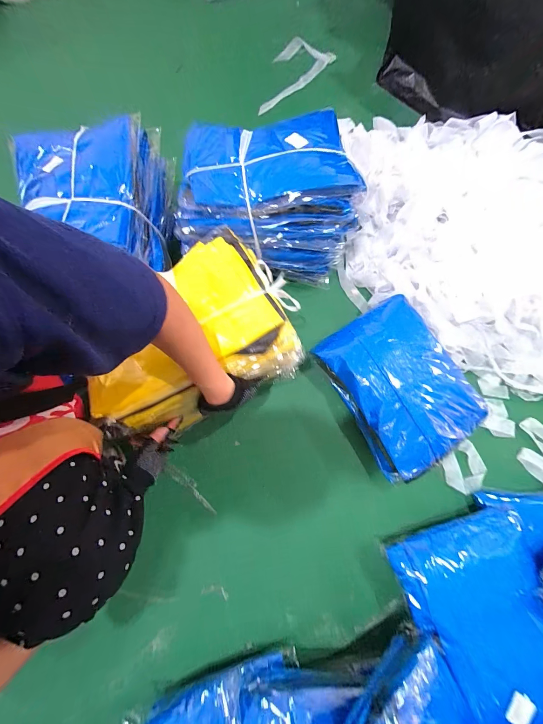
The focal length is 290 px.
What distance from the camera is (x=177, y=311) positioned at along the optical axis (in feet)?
1.193

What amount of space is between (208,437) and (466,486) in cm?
55.1

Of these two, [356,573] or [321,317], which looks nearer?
[356,573]

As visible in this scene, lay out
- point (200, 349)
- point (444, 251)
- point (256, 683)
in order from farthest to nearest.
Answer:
point (444, 251)
point (256, 683)
point (200, 349)

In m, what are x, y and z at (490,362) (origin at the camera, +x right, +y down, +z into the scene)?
(0.501, 0.002, 0.661)

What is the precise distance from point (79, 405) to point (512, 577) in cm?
75.4

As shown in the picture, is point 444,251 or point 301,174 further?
point 444,251

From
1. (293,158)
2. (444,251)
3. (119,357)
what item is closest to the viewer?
(119,357)

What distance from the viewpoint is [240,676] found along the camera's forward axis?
47.8 cm

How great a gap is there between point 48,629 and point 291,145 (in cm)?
74.9

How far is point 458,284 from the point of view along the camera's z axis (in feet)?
2.013

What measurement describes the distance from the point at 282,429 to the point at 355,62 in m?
1.225

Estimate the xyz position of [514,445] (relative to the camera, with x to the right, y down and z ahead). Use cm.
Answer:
(52.9, 18.1, 63.0)

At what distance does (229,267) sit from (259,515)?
0.495 meters

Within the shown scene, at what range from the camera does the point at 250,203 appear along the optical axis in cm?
55.6

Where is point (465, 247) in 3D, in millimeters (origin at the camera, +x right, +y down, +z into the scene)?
(417, -247, 621)

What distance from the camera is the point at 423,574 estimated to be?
0.483m

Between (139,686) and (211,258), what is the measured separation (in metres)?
0.778

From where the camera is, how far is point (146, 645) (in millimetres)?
533

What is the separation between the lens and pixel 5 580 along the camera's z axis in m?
0.243

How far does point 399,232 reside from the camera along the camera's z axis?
2.266 ft

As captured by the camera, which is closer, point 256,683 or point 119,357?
point 119,357

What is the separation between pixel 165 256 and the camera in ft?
2.098
